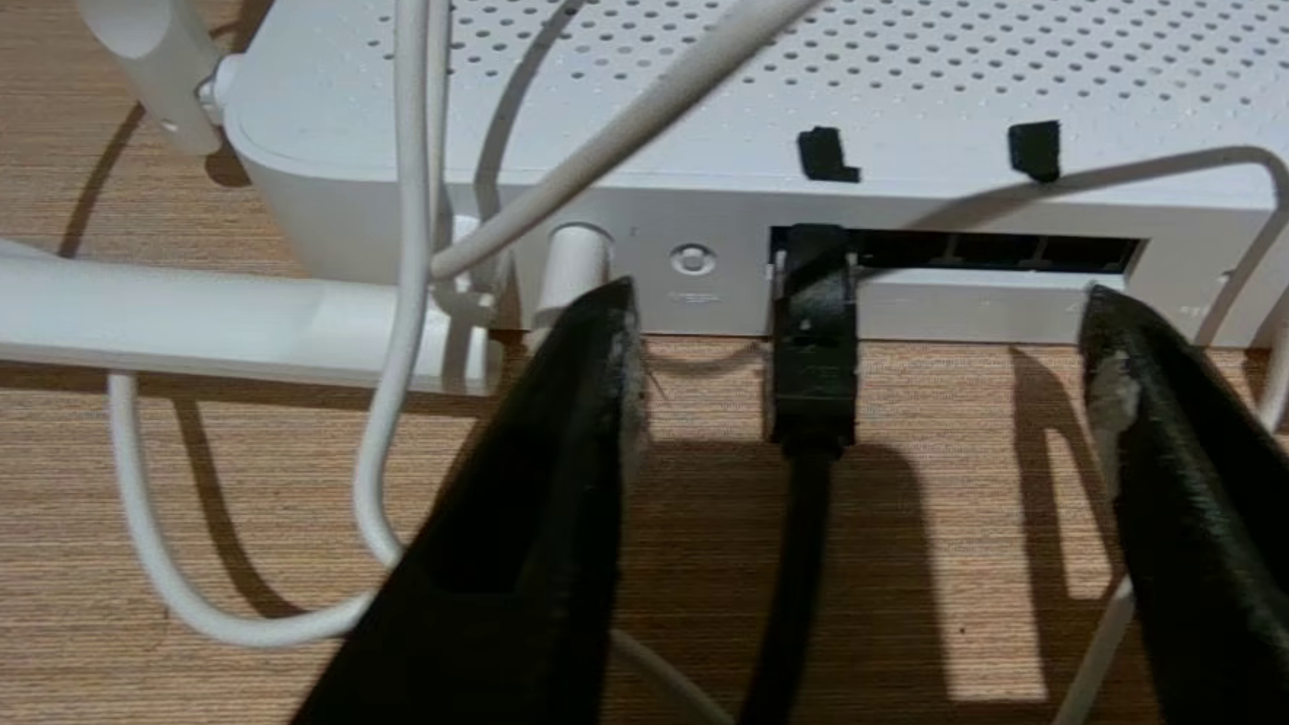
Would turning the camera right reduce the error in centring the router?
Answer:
yes
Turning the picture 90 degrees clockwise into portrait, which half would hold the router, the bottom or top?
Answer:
bottom
